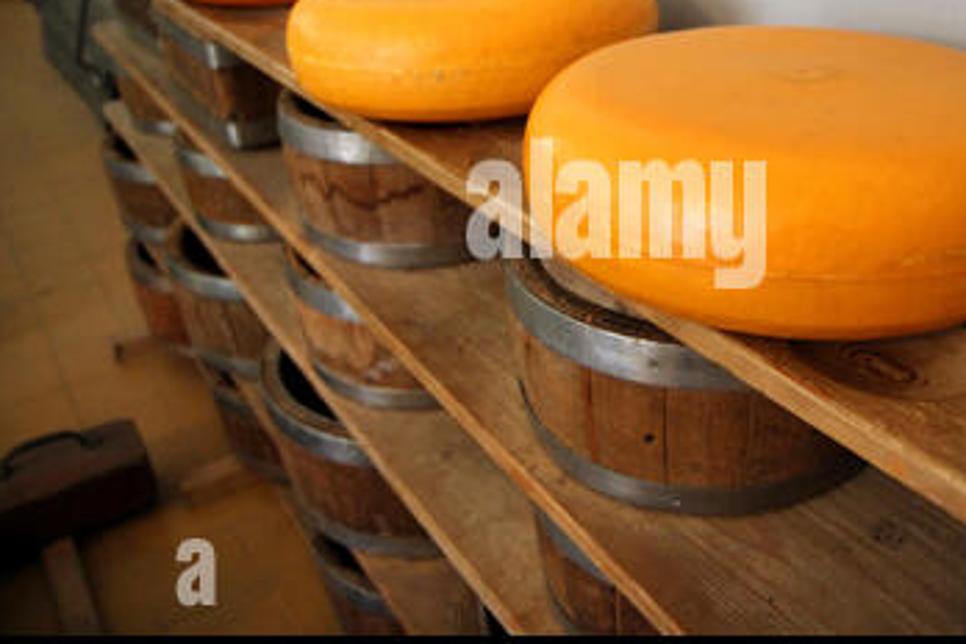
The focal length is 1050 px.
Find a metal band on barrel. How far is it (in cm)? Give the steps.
Position in the image: (678, 492)
Endpoints: (542, 445), (828, 487)
Span in pixels = √((828 - 542)² + (487 - 445)²) = 289 px
True span ≈ 25.5 cm
Depth = focal length · true span / span in pixels = 1050 · 25.5 / 289 = 92.6 cm
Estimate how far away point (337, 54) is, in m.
1.001
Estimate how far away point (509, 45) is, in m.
0.968
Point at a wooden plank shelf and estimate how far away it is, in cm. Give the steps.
Position in the image: (639, 548)
Endpoints: (98, 40), (956, 631)
Span in pixels = √((956 - 98)² + (631 - 40)²) = 1042 px
True span ≈ 92.3 cm
Depth = focal length · true span / span in pixels = 1050 · 92.3 / 1042 = 93.0 cm
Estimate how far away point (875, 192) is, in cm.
63.2
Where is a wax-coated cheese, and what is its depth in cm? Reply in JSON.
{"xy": [836, 176], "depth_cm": 63.7}
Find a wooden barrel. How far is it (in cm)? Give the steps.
Position in the image: (656, 412)
Endpoints: (514, 334), (811, 495)
Span in pixels = √((811 - 514)² + (495 - 334)²) = 338 px
True span ≈ 29.0 cm
Depth = focal length · true span / span in pixels = 1050 · 29.0 / 338 = 90.1 cm
